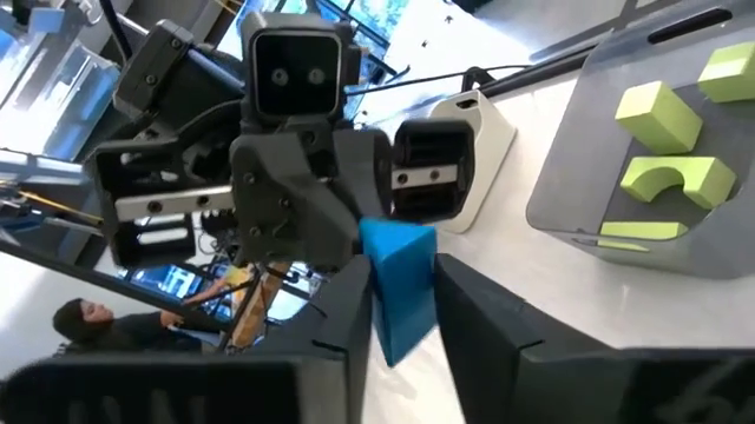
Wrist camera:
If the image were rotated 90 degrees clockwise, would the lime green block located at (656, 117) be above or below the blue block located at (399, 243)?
below
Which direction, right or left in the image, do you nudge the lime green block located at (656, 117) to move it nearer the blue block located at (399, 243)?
left
